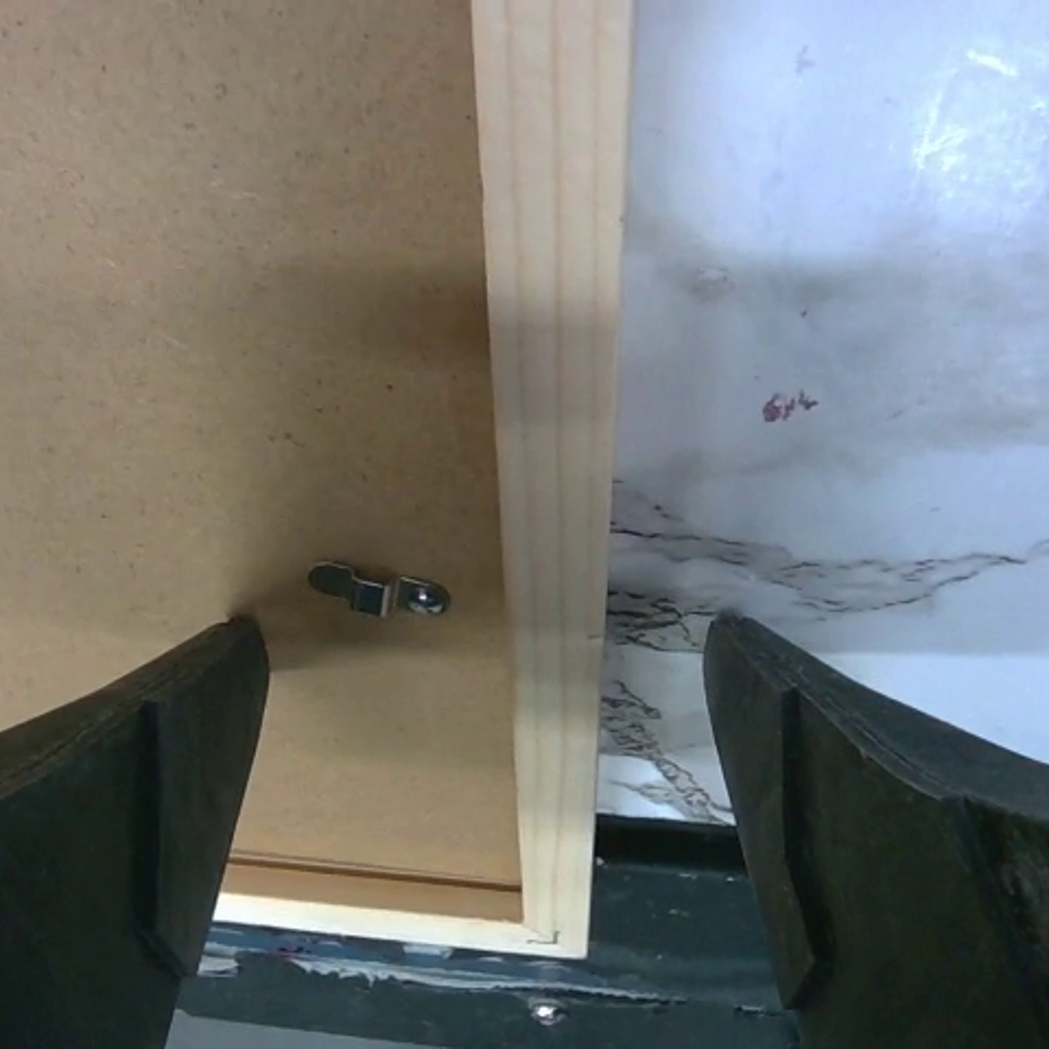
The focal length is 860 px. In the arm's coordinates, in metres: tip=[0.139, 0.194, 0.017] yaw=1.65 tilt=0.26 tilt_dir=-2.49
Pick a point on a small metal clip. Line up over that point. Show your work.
Small metal clip: at (370, 595)
Where the gripper would land: (484, 642)
Offset right in the picture ≈ -0.017 m
Offset up in the picture ≈ 0.013 m
Picture right, in the arm's axes = (cos(yaw), sin(yaw)) = (cos(1.65), sin(1.65)) = (-0.079, 0.997)
Picture up, in the arm's axes = (-sin(yaw), cos(yaw)) = (-0.997, -0.079)
Move = offset right × picture right + offset up × picture up = -0.017 × (-0.079, 0.997) + 0.013 × (-0.997, -0.079) = (-0.012, -0.018) m
Goal = tip + move = (0.139, 0.194) + (-0.012, -0.018) = (0.127, 0.176) m
Length of the move = √((-0.012)² + (-0.018)²) = 0.022 m
Already lined up (within 0.02 m)? 0.022 ≥ 0.02, so no
